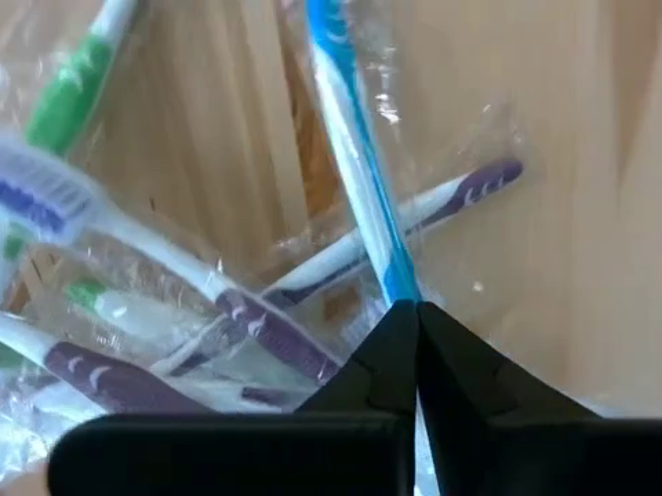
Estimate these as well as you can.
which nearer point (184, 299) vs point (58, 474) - point (58, 474)
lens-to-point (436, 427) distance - 8 cm
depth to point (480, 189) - 15 cm
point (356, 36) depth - 14 cm
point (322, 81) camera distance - 13 cm
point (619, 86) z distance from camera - 15 cm
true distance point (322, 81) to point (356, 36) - 2 cm
